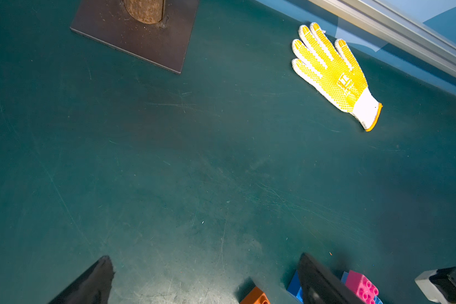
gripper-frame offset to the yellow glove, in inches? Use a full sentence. To bring the fingertips to the yellow glove, the gripper must move 9.2 inches right, 2.1 inches up and 12.4 inches forward.
